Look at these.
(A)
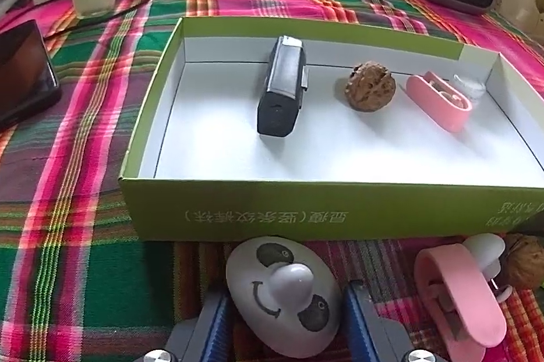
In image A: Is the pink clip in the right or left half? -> right
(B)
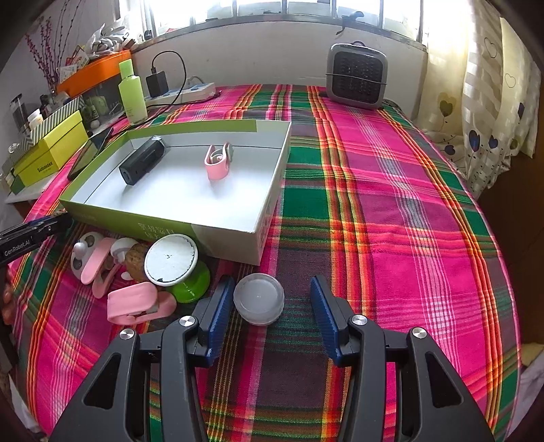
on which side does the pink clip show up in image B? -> left
